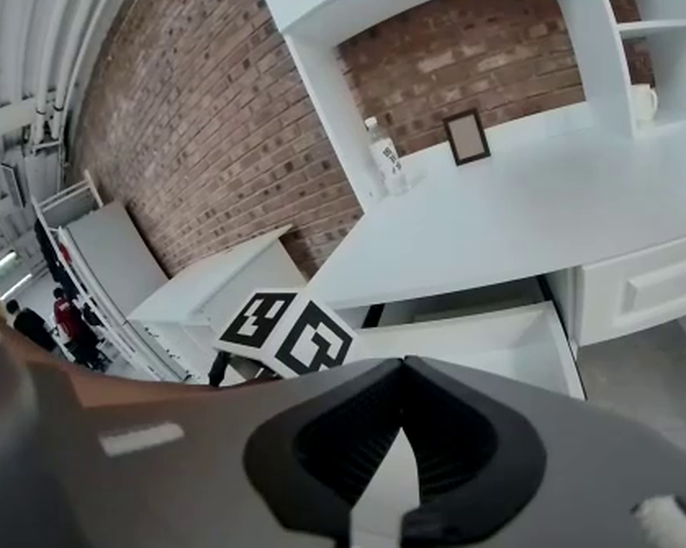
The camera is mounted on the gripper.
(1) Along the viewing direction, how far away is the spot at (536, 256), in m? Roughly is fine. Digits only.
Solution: 0.21
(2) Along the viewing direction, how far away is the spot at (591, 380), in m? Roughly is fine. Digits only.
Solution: 0.29
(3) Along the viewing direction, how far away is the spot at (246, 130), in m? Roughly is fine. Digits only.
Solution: 0.97
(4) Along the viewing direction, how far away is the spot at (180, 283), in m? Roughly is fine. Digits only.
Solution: 1.31
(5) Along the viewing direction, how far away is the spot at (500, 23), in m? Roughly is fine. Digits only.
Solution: 0.39
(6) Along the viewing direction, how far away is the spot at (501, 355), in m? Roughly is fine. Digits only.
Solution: 0.33
